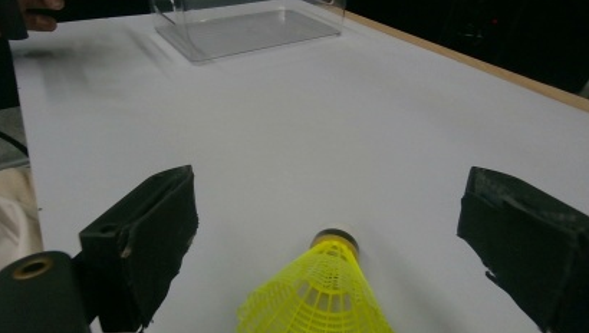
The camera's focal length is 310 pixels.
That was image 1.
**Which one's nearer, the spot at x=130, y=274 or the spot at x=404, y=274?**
spot at x=130, y=274

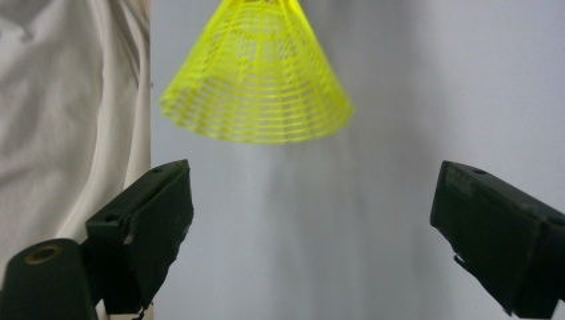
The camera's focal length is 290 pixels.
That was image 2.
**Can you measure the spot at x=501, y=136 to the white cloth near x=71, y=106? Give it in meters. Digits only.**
0.31

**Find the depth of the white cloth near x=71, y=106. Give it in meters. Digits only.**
0.21

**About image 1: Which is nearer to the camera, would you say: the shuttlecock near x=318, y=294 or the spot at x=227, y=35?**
shuttlecock near x=318, y=294

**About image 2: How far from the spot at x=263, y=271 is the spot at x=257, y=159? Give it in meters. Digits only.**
0.07

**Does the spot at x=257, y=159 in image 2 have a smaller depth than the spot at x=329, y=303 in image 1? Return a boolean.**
false

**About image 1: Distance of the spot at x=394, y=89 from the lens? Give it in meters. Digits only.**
0.36

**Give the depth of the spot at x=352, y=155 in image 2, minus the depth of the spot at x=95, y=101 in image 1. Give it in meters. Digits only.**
-0.12

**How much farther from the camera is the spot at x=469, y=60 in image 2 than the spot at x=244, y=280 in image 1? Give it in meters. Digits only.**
0.03

